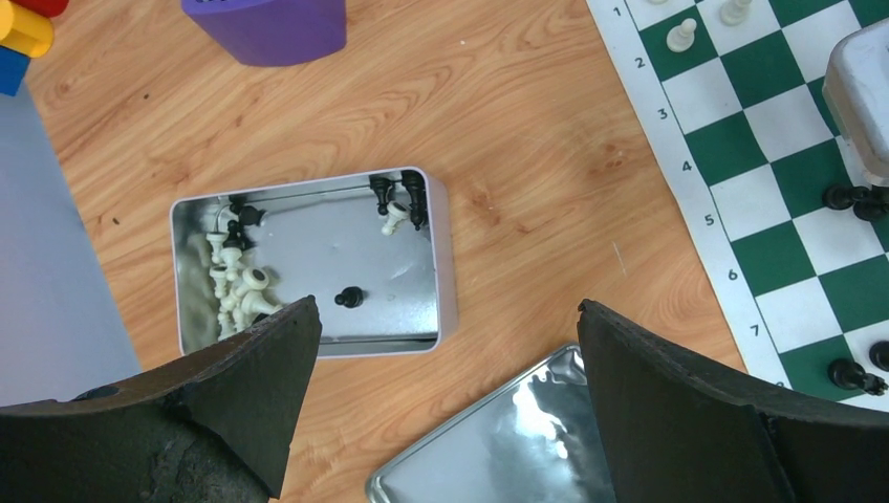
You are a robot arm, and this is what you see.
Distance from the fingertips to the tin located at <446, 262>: 0.148 m.
